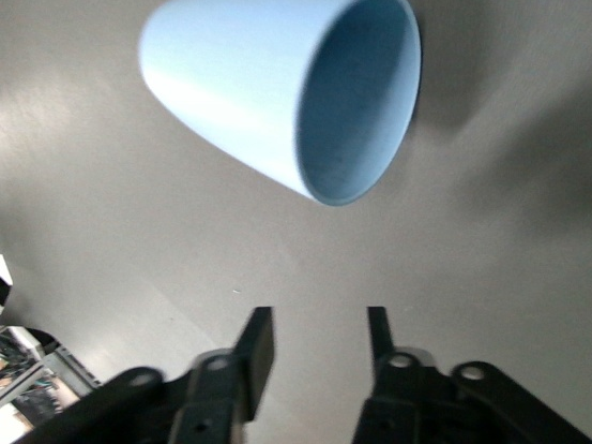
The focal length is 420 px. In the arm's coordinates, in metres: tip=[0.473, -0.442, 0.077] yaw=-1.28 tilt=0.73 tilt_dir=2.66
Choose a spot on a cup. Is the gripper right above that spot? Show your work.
Cup: pixel (293, 74)
Going straight down, the gripper lands at: (409, 231)
Offset right in the picture ~ -0.014 m
Offset up in the picture ~ 0.102 m
Picture right, in the arm's axes = (cos(yaw), sin(yaw)) = (cos(-1.28), sin(-1.28)) = (0.287, -0.958)
Picture up, in the arm's axes = (-sin(yaw), cos(yaw)) = (0.958, 0.287)
Move = offset right * picture right + offset up * picture up = -0.014 * (0.287, -0.958) + 0.102 * (0.958, 0.287) = (0.094, 0.043) m
New position = tip + move = (0.473, -0.442) + (0.094, 0.043) = (0.567, -0.399) m
Length of the move = sqrt(0.094**2 + 0.043**2) = 0.103 m
Lined up (within 0.02 m)? 0.103 >= 0.02, so no
